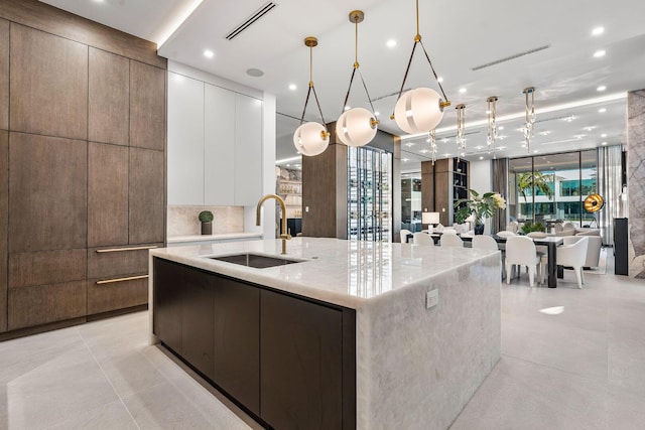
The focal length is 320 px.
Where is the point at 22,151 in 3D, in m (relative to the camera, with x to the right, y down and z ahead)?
(-2.90, -0.61, 3.09)

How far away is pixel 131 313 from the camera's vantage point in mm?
3844

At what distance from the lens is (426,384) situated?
1495 millimetres

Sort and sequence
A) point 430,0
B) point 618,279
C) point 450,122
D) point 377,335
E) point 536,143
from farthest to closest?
point 536,143
point 450,122
point 618,279
point 430,0
point 377,335

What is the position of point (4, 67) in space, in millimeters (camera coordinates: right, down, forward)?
(-2994, -1386, 3008)

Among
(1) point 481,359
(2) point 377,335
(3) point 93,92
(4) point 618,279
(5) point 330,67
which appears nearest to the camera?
(2) point 377,335

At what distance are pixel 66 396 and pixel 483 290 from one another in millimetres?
2789

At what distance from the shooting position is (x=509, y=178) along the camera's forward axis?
12.3m

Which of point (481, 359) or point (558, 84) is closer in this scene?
point (481, 359)

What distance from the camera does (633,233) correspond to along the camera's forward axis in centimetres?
564

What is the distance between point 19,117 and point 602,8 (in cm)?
578

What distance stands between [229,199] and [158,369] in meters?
2.81

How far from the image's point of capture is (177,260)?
2.31m

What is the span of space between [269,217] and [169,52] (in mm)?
2650

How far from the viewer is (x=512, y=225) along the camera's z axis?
8.88 m

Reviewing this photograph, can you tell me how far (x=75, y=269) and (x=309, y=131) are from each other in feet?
9.48

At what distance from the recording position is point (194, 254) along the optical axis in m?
2.39

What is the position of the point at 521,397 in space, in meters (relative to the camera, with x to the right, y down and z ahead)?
(1.23, 1.13, 1.98)

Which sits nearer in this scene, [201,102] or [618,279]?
[201,102]

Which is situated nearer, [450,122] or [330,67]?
[330,67]

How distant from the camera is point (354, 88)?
17.3ft

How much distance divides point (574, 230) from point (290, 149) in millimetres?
7670

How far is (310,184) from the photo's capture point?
23.9ft
